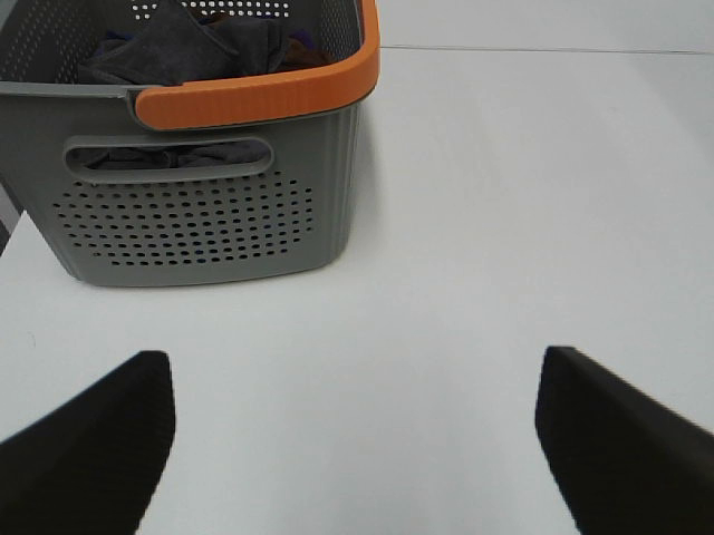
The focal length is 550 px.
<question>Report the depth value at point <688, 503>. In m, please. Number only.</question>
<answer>0.072</answer>
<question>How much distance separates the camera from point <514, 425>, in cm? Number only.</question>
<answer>37.6</answer>
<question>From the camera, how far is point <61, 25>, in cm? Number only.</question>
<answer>50.2</answer>
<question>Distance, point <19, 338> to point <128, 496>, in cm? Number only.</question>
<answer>37.3</answer>
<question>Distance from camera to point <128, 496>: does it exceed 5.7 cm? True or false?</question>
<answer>True</answer>
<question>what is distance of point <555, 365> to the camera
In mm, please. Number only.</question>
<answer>112</answer>
